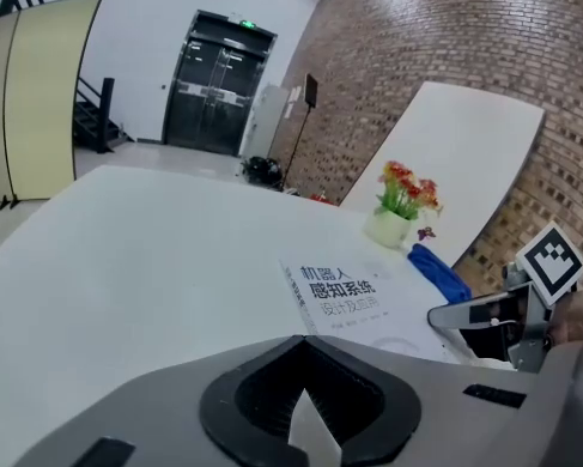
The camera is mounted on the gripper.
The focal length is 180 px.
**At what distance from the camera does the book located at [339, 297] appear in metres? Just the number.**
0.20

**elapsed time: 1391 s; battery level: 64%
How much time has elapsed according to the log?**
The elapsed time is 1391 seconds.

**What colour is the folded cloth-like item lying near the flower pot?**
It is blue.

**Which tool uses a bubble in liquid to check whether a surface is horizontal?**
A spirit level uses a bubble in liquid to show whether a surface is horizontal.

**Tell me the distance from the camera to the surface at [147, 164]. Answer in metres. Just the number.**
2.42

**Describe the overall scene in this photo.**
A large white table fills much of an indoor room, with a book, a pot of flowers and a blue item towards the right side. Behind it are a brick wall, a leaning white board and a dark double door. Parts of a gripper show along the bottom edge, and another device with a black-and-white square marker is at the right.

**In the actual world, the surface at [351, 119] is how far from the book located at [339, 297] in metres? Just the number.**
2.14

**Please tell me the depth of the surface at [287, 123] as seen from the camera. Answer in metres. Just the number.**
3.21

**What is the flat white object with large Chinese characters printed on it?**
A book

